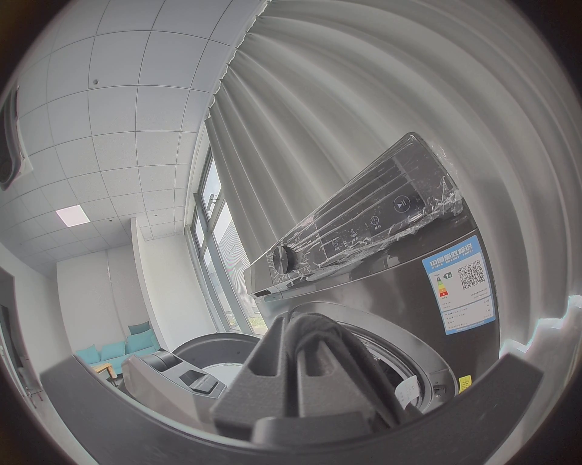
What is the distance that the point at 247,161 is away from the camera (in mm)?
1072

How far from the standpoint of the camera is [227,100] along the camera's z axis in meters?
1.212

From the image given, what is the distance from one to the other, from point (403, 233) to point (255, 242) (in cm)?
111.6

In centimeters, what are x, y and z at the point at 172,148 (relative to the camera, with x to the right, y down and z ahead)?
(-166.9, -118.0, 171.8)

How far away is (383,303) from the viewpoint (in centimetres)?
18.6

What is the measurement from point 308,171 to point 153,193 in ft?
9.581

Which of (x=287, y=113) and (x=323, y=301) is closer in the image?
(x=323, y=301)

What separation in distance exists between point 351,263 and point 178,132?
2.474m

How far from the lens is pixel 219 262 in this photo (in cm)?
258.9

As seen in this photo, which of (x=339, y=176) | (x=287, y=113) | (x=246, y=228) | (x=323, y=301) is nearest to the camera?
(x=323, y=301)

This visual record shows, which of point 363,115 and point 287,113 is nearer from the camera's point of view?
point 363,115

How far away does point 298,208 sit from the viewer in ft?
2.772

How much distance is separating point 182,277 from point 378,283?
424.3 centimetres

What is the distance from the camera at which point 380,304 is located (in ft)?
0.621

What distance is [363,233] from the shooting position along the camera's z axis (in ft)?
0.609

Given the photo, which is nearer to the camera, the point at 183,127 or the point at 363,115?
the point at 363,115

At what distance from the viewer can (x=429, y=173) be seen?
0.120 m

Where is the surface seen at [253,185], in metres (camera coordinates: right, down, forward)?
(-0.252, -0.316, 1.034)

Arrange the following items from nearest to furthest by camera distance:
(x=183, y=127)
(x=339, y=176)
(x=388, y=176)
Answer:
(x=388, y=176) → (x=339, y=176) → (x=183, y=127)

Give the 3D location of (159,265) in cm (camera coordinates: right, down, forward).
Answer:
(-313.6, 81.6, 304.6)

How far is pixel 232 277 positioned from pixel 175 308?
1.975 meters

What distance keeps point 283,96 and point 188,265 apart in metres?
4.042

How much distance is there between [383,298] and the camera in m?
0.185
